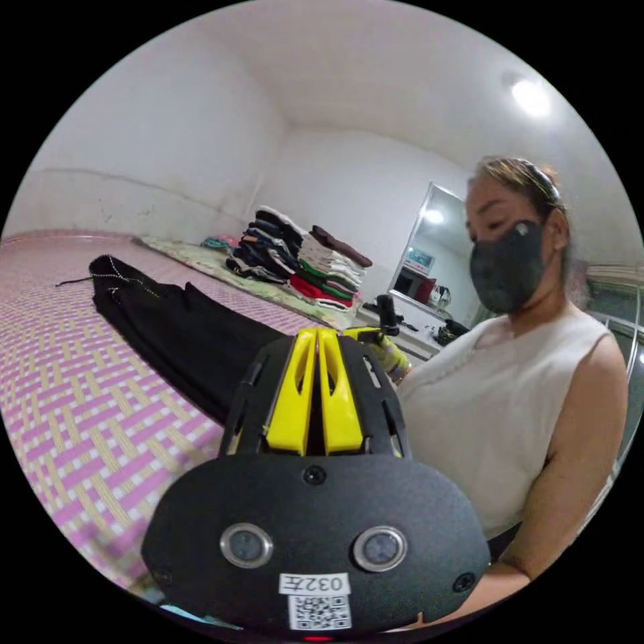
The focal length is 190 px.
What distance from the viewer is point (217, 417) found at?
198 millimetres

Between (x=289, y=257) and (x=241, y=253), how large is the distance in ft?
0.919

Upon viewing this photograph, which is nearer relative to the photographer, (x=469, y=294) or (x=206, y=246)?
(x=206, y=246)

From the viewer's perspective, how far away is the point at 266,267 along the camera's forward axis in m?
0.959

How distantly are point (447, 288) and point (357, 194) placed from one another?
231.4 centimetres

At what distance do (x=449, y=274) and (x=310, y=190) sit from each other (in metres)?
2.615

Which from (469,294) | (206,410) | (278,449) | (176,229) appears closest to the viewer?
(278,449)

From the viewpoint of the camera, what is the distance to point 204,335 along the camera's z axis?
12.40 inches

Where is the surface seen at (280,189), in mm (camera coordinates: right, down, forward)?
(-488, -1557, 1739)

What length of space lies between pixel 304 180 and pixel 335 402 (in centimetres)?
228.4

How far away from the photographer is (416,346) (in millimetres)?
1497

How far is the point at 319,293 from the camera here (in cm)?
84.4

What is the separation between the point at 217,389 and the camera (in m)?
0.224

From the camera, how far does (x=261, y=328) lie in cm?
43.4

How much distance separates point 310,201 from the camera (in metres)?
1.715

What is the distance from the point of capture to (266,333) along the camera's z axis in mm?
426

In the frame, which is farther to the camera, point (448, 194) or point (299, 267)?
point (448, 194)

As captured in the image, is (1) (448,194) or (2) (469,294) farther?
(2) (469,294)

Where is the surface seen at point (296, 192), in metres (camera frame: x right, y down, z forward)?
(-0.306, -1.470, 1.718)

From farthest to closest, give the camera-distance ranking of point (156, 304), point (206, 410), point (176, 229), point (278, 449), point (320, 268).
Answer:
1. point (176, 229)
2. point (320, 268)
3. point (156, 304)
4. point (206, 410)
5. point (278, 449)

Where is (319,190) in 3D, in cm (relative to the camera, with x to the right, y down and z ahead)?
(-5.1, -145.0, 166.2)

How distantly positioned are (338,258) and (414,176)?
160.7 centimetres

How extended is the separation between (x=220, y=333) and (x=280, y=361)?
12.03 inches
